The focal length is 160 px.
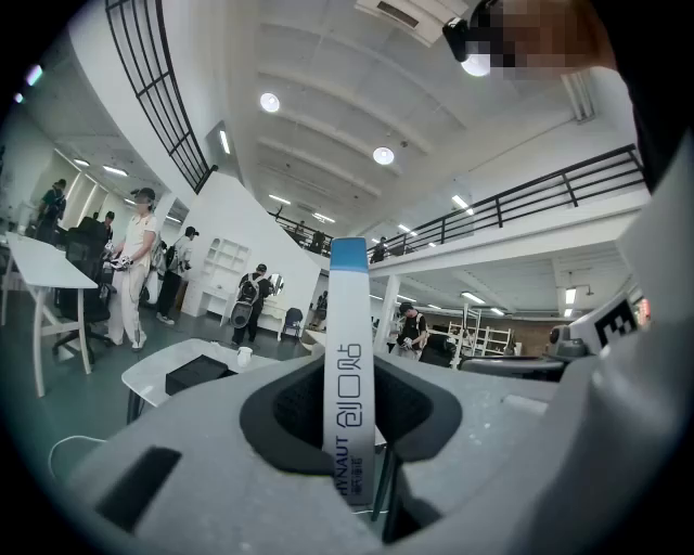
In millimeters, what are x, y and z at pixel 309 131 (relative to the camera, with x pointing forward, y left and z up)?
(4639, 1305, 5012)

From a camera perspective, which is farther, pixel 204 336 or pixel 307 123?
pixel 307 123

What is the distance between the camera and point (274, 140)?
506.0 cm

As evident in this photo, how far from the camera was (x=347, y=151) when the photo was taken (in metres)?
5.195

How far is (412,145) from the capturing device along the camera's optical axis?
171.23 inches

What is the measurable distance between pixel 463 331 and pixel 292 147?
7.836m

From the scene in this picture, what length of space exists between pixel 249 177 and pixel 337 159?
13.069 ft

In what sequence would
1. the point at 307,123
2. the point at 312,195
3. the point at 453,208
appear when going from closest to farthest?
the point at 307,123 < the point at 453,208 < the point at 312,195

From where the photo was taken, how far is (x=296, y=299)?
430.7 cm

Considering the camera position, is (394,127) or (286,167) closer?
(394,127)

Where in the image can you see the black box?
(195, 373)

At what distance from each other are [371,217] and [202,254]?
6.891 meters

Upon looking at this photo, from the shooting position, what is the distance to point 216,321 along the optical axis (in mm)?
3112

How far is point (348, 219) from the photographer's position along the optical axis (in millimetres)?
9226

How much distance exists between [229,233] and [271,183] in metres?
5.360

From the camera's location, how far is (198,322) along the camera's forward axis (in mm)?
2596

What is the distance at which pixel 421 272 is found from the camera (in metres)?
3.723

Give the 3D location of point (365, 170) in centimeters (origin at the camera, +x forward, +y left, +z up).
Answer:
(588.6, -77.5, 410.0)
